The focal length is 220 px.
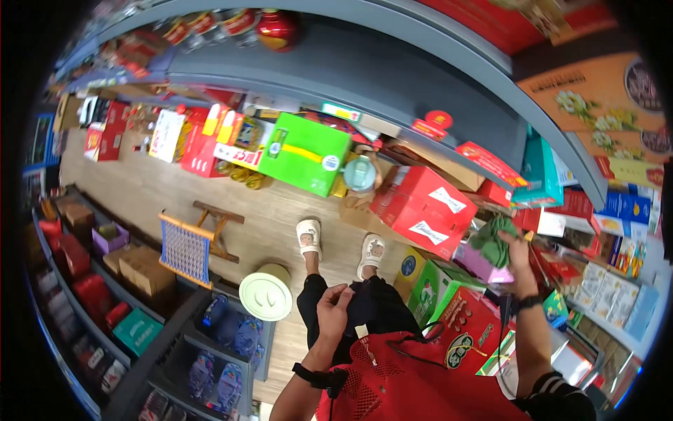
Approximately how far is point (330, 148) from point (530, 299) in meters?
0.58

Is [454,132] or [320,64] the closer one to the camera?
[320,64]

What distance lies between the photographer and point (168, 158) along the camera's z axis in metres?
0.63

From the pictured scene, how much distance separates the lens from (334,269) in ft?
3.56

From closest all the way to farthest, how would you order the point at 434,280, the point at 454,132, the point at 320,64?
the point at 320,64, the point at 454,132, the point at 434,280

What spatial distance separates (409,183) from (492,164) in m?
0.26

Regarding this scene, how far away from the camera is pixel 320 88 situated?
1.461ft

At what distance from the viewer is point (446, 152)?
542 mm

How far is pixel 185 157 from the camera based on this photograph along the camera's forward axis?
0.70m

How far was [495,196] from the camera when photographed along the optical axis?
0.60m

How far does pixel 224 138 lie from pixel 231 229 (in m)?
0.63

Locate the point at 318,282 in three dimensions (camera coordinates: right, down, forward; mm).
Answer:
(-133, 290, 856)

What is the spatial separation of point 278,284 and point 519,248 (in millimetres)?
854

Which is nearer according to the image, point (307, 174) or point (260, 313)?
point (307, 174)

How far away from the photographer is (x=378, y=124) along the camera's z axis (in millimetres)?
497

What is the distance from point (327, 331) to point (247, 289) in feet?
2.09

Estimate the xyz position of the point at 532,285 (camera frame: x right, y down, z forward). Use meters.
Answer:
(0.376, 0.150, 0.311)

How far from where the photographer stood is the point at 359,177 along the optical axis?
584 millimetres

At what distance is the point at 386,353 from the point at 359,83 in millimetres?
585

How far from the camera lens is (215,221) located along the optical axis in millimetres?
953

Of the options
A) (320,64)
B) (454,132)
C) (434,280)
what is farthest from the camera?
(434,280)

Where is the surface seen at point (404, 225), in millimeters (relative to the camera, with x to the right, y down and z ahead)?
(132, 31, 520)
